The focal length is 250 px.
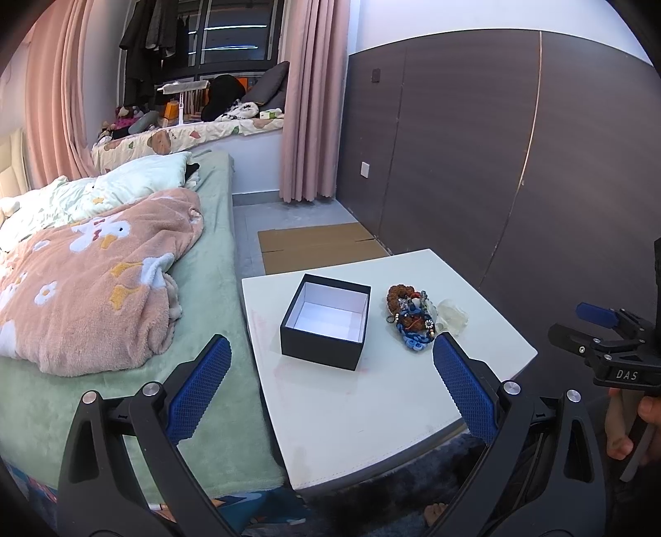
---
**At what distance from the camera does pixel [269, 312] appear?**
15.7 inches

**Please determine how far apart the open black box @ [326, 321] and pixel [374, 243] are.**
45.9 inches

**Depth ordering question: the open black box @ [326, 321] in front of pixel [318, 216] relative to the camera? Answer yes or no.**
yes

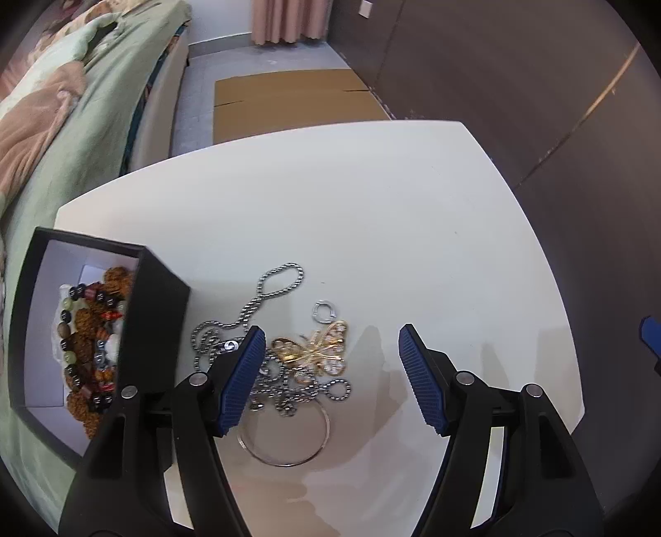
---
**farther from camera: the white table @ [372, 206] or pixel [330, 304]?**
the white table @ [372, 206]

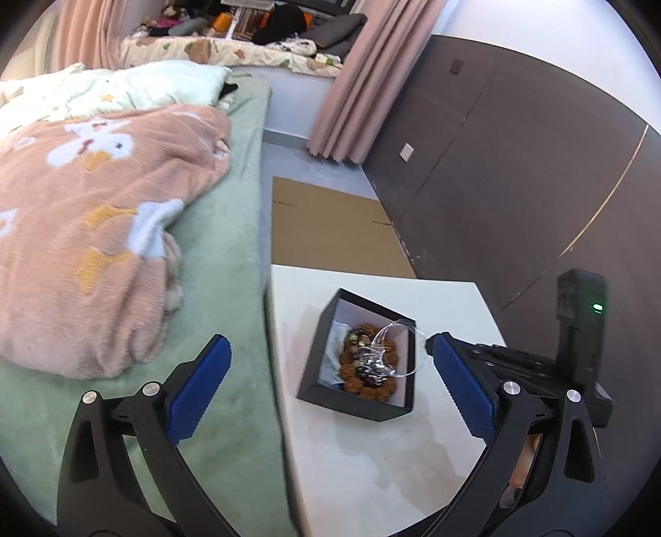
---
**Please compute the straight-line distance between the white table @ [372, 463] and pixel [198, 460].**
7.0 inches

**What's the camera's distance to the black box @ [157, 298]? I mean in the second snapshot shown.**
3.7 inches

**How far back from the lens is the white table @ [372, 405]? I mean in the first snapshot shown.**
11.0 inches

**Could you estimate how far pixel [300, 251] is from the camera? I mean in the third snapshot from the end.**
54.2 inches

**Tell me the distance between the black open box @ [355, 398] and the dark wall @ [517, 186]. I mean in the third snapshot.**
36.5 inches

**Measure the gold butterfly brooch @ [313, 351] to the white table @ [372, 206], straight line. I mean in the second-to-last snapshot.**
4.1 inches

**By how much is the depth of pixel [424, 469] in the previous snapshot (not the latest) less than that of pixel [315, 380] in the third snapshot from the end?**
7.6 inches

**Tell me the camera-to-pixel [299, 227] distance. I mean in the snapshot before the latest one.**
6.3 inches

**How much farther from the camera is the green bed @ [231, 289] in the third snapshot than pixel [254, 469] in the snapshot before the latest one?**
7.6 inches

